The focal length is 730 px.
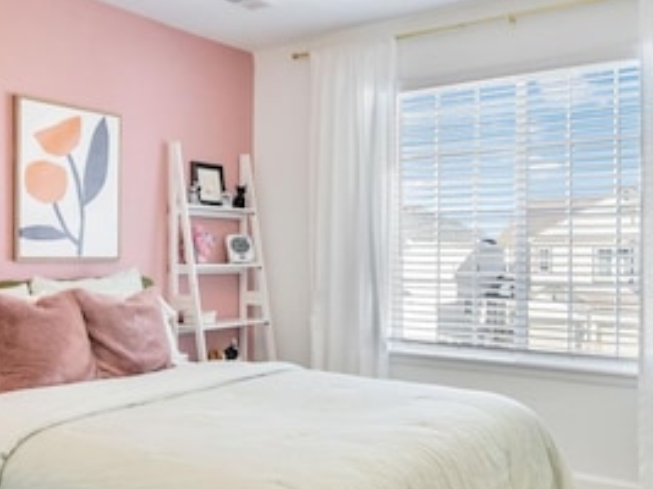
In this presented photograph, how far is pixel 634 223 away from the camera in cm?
357

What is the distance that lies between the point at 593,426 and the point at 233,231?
95.5 inches

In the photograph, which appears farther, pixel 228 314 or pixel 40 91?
pixel 228 314

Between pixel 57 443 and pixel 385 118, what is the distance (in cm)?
281

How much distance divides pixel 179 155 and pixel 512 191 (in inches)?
73.9

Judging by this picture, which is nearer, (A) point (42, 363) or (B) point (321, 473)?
(B) point (321, 473)

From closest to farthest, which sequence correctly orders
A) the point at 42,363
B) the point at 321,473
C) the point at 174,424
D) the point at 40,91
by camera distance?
1. the point at 321,473
2. the point at 174,424
3. the point at 42,363
4. the point at 40,91

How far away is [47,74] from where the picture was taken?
356 cm

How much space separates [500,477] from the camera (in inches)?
90.5

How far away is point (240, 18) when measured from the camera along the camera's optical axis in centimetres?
416

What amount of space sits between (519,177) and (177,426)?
2.46 m

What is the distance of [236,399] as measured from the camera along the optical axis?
8.38 ft

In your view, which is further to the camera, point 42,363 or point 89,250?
point 89,250

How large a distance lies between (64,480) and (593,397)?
273cm

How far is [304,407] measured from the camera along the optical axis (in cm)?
246

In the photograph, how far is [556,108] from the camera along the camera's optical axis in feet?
12.5

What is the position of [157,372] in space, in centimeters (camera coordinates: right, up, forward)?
(-72, -55, 302)

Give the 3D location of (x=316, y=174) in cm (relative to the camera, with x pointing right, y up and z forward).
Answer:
(-7, 41, 443)

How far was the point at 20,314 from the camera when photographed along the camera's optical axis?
9.08 feet

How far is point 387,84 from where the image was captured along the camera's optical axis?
4.22 meters

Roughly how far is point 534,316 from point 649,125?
1.07m

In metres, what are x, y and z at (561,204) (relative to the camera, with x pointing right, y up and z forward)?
(1.17, 0.19, 3.78)

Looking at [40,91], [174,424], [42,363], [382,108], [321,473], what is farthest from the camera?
[382,108]
